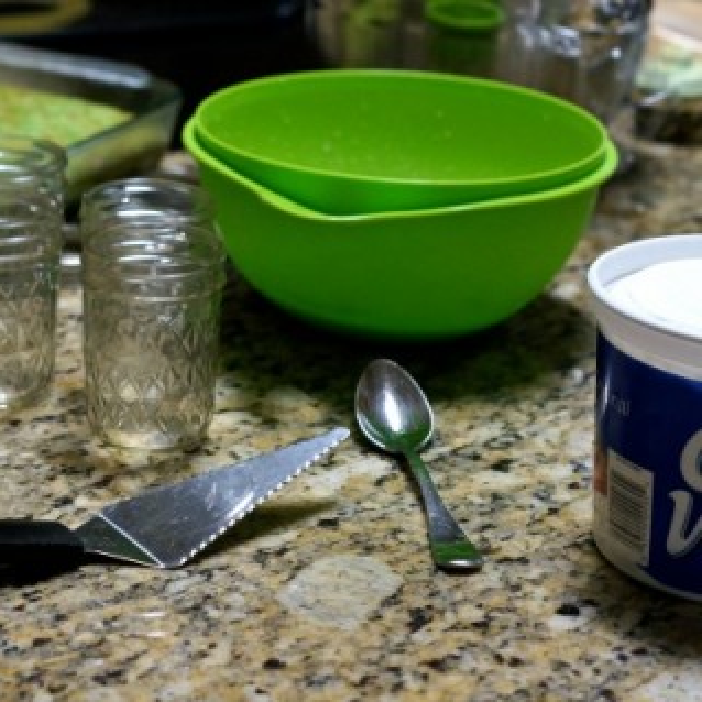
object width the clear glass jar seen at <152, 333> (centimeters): 6.5
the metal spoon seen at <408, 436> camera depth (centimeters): 116.0
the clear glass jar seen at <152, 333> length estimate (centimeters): 10.8
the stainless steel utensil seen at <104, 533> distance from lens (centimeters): 107.0
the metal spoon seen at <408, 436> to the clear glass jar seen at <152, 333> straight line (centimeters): 13.2
